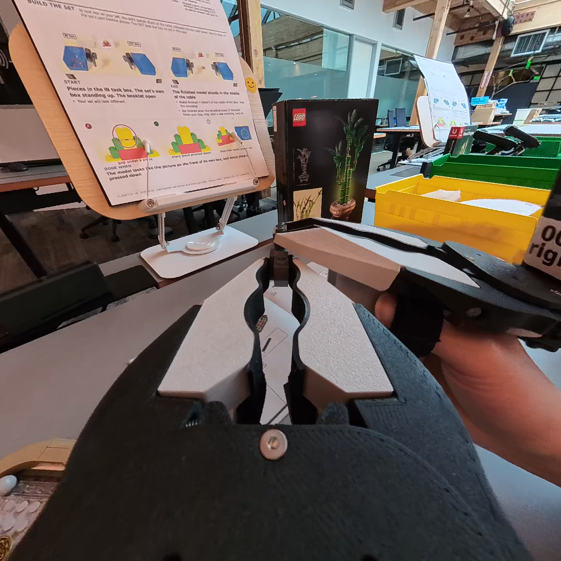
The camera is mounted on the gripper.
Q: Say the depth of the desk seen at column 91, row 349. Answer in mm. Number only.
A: 301
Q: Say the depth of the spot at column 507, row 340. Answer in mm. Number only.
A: 129
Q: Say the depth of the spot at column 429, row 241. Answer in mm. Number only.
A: 167
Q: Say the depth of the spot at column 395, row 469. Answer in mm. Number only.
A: 46
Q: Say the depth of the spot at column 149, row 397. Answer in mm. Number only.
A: 63
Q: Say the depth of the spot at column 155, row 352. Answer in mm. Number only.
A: 75
